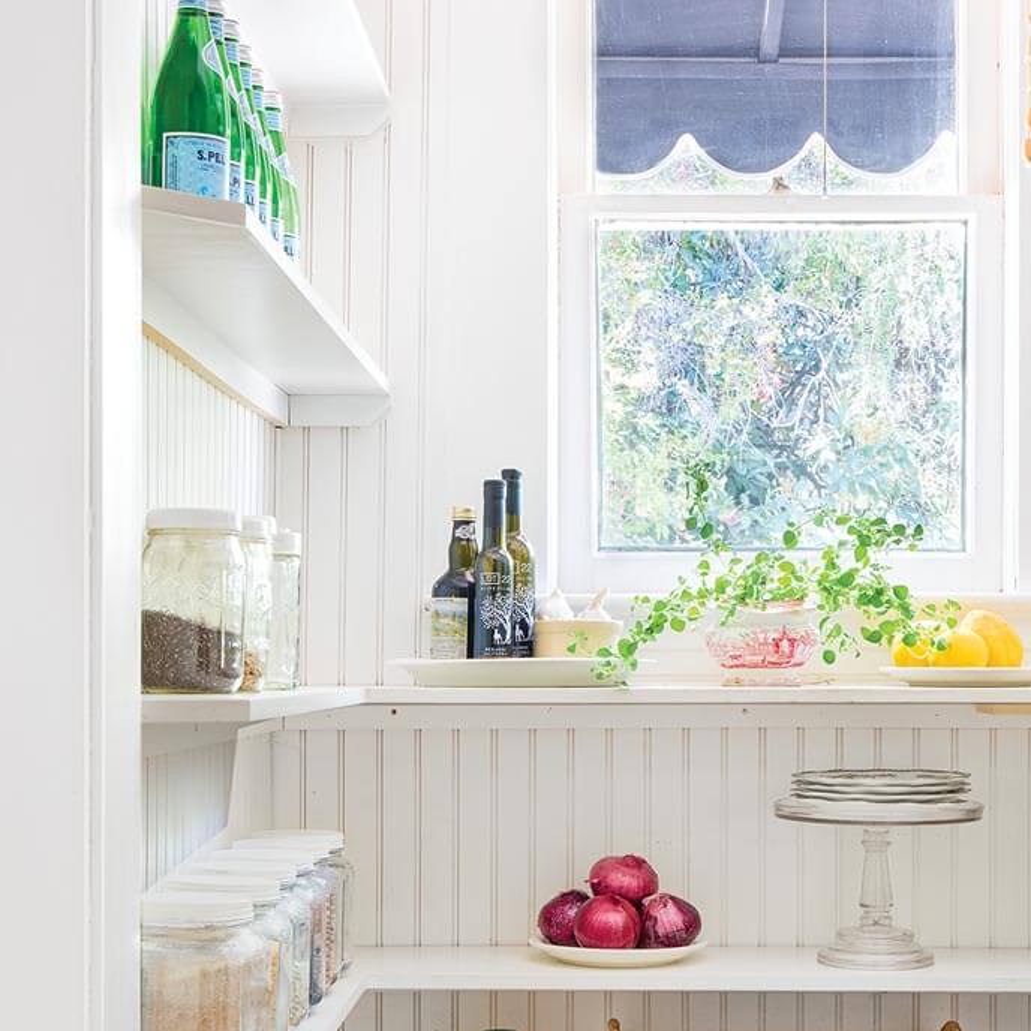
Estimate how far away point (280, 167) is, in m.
2.150
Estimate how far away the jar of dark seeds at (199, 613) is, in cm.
158.4
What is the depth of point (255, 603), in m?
1.696
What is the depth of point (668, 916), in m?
2.496
